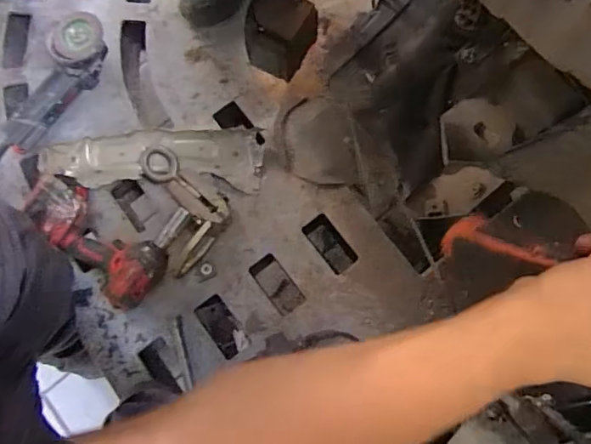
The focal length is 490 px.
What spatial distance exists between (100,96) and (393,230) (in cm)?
65.2

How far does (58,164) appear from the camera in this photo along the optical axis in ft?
3.193

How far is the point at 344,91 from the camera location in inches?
38.03

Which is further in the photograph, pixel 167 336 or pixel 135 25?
pixel 135 25

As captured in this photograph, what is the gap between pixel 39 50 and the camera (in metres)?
1.030

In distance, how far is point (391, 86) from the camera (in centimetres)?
92.4

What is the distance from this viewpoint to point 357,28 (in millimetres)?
1008

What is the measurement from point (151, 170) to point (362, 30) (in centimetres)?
49.9

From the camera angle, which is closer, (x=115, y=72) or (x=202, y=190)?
(x=202, y=190)

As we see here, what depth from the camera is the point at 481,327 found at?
26.1cm

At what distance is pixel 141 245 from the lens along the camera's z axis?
2.841ft

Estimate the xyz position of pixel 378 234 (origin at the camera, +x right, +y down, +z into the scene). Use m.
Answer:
(0.154, 0.023, 0.919)

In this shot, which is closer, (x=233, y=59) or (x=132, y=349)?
(x=132, y=349)

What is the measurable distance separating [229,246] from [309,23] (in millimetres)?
580

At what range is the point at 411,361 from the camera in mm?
275

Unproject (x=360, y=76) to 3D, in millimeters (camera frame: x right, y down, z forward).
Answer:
(126, -282, 957)

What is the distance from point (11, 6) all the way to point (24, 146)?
0.349 metres

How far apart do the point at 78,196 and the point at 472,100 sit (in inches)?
26.55

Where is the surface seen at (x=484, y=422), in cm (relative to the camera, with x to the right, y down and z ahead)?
(16.5, 17.4, 43.0)

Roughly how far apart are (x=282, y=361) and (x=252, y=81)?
0.777m

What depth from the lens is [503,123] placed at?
671mm
